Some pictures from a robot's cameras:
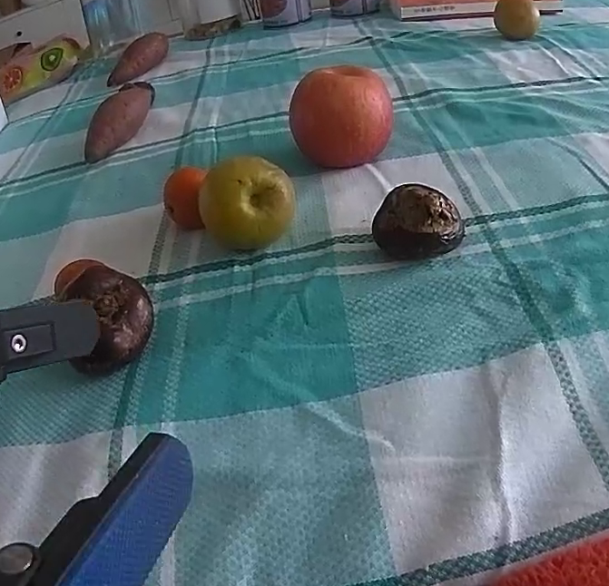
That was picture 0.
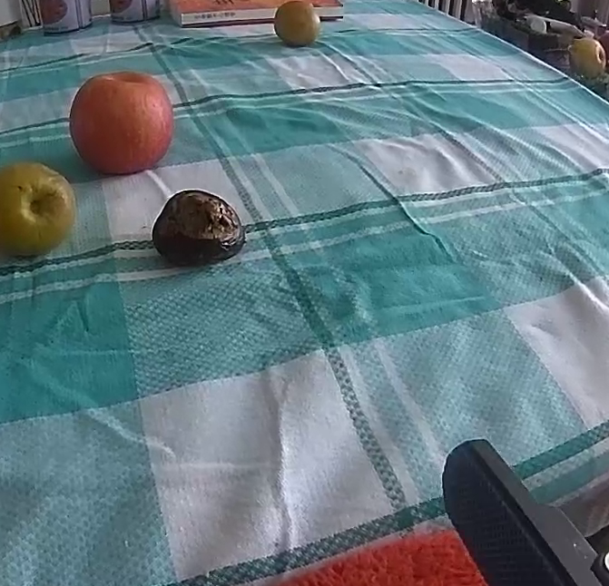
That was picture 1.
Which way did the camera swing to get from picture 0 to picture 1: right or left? Right.
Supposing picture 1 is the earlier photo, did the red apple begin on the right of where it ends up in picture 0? No.
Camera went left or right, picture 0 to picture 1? Right.
